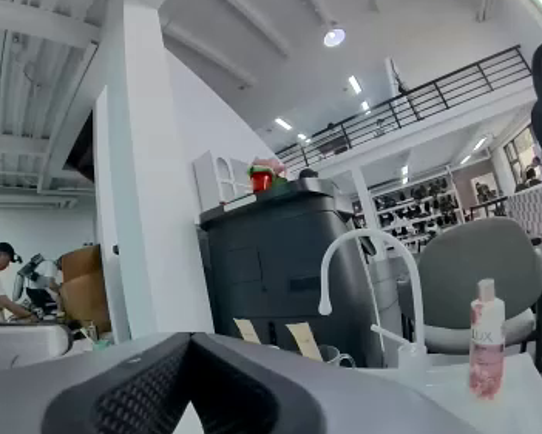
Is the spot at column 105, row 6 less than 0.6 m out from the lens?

no

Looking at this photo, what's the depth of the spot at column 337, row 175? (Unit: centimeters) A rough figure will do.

roughly 552 cm

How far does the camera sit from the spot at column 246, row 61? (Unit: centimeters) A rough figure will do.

roughly 535 cm

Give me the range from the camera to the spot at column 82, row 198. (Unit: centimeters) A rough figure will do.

roughly 313 cm

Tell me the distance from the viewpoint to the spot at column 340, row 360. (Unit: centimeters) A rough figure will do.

roughly 51 cm

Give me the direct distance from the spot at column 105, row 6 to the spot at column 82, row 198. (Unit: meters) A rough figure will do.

roughly 3.24 m

